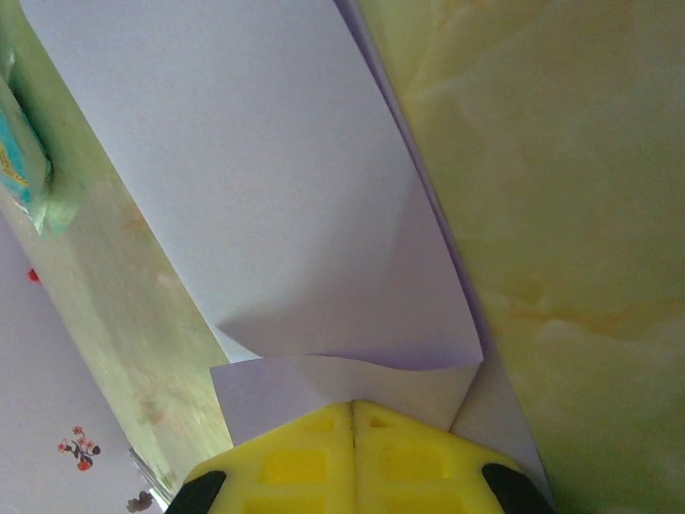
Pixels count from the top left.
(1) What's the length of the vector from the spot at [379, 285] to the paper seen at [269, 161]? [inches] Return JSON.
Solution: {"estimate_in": 1.2}
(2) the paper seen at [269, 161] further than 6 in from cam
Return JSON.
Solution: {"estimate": false}
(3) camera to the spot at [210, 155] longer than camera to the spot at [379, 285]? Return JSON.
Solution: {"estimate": true}
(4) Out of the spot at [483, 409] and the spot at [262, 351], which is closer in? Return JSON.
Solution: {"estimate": "spot at [483, 409]"}
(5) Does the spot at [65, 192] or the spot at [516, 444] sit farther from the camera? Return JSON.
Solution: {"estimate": "spot at [65, 192]"}
